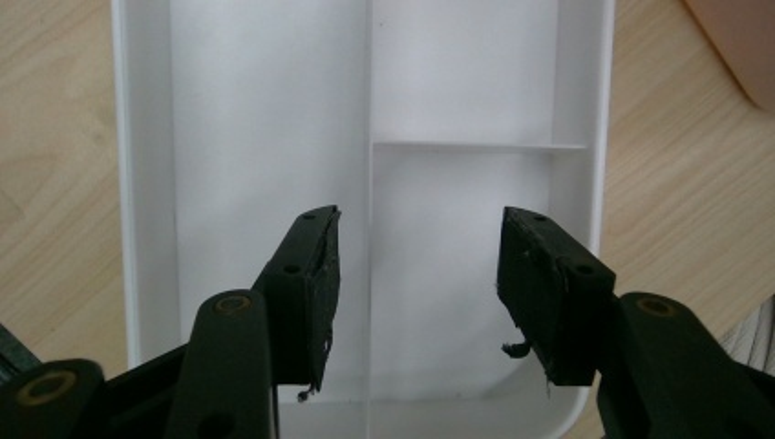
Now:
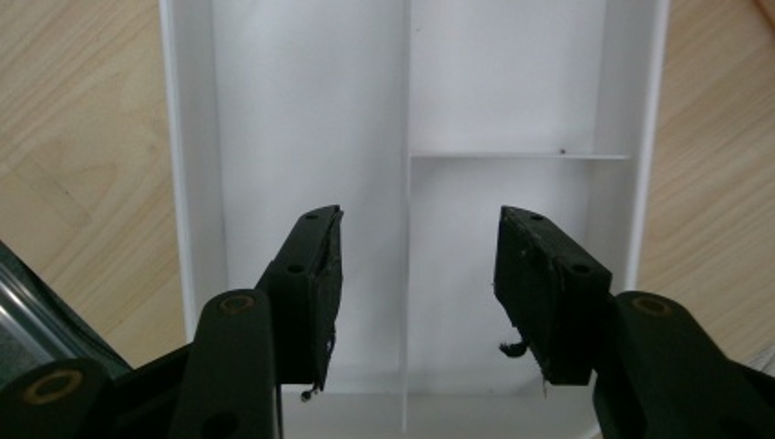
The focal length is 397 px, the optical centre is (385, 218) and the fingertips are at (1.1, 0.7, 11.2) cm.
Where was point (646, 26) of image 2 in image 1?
[595, 23]
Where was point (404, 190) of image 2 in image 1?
[367, 182]
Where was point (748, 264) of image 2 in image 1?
[699, 258]
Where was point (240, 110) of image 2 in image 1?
[197, 101]
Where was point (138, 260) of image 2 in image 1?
[76, 261]
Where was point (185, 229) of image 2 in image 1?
[130, 226]
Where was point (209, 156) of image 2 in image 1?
[161, 147]
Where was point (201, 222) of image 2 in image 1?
[150, 219]
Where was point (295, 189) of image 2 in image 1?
[254, 185]
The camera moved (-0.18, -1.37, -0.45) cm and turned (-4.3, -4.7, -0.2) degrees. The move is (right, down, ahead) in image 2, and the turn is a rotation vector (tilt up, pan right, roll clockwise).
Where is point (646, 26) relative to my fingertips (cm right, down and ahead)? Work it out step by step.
Match in image 1: (595, 23)
Lens distortion: small
With the camera's turn undone = (595, 23) rotated by (4.3, 4.7, 0.2) degrees = (650, -26)
Shift in y = -26 - 26 = -52 px
Pixels from centre = -26 - 218 = -244 px
Depth = (focal length × move down - pixels from centre × move ahead) / shift = (397 × (-1.37) - (-244) × (-0.45)) / (-52) = (-543.89 - 109.8) / (-52) = -653.69 / (-52) = 12.6 cm
Right of the camera ≈ 8.4 cm
Down from the camera ≈ -6.2 cm
Offset = (right, down, depth) - fingertips = (8.4, -6.2, 12.6) - (1.1, 0.7, 11.2) = (7.3, -6.9, 1.4) cm
Between the fingers? no
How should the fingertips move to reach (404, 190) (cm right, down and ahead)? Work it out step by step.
Match in image 1: (367, 182)
Lens distortion: small
With the camera's turn undone = (367, 182) rotated by (4.3, 4.7, 0.2) degrees = (400, 152)
Shift in y = 152 - 190 = -38 px
Pixels from centre = 152 - 218 = -66 px
Depth = (focal length × move down - pixels from centre × move ahead) / shift = (397 × (-1.37) - (-66) × (-0.45)) / (-38) = (-543.89 - 29.7) / (-38) = -573.59 / (-38) = 15.1 cm
Right of the camera = (x - centre x) × depth / focal length = (404 - 385) × 15.1 / 397 = 0.7 cm
Down from the camera = (y - centre y) × depth / focal length = (190 - 218) × 15.1 / 397 = -1.1 cm
Offset = (right, down, depth) - fingertips = (0.7, -1.1, 15.1) - (1.1, 0.7, 11.2) = (-0.4, -1.8, 3.9) cm
Between the fingers? no
